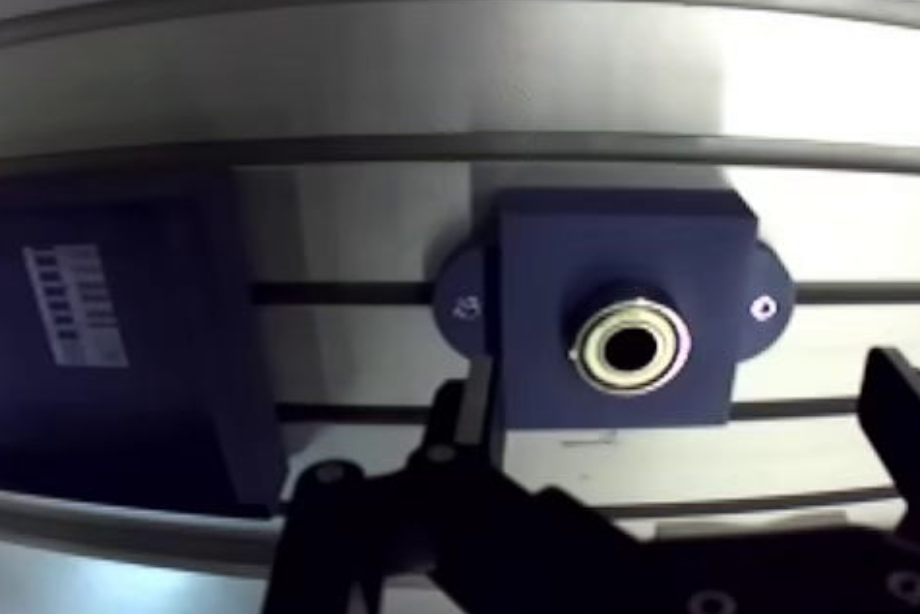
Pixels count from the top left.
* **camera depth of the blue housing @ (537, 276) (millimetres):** 216
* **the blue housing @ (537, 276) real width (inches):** 3
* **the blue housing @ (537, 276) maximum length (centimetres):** 12
